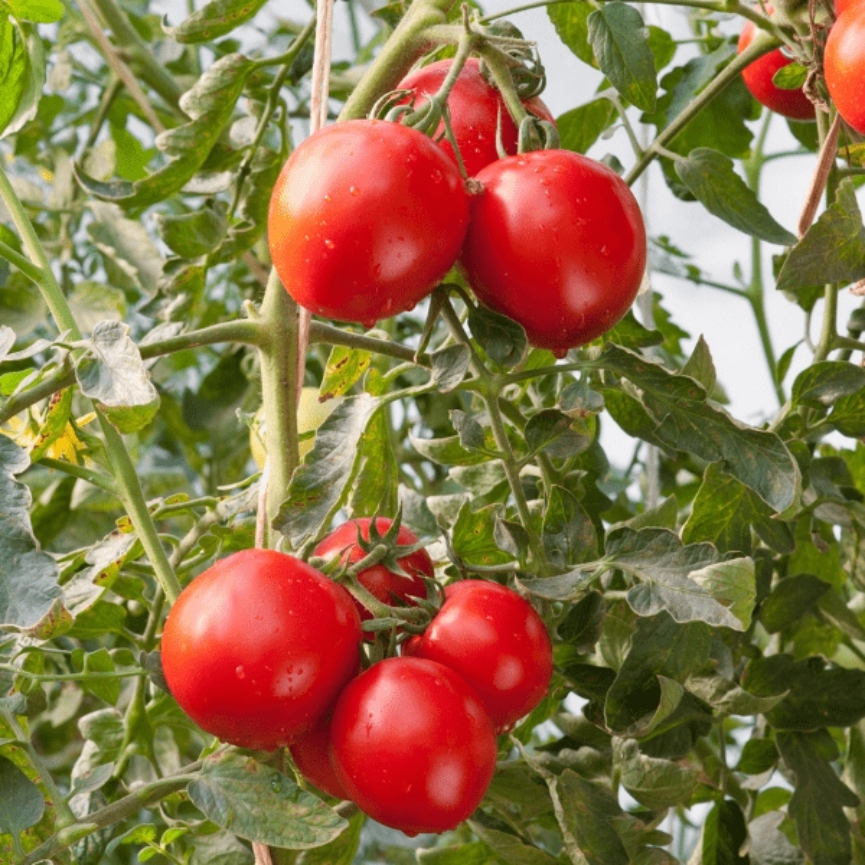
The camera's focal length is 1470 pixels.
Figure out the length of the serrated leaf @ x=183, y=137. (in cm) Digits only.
8.9

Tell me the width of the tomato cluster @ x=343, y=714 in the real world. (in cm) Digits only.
13.7

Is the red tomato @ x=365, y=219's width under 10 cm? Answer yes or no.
yes

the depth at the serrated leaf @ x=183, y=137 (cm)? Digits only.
67.3

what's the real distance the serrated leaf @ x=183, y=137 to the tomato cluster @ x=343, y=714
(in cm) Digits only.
28.1

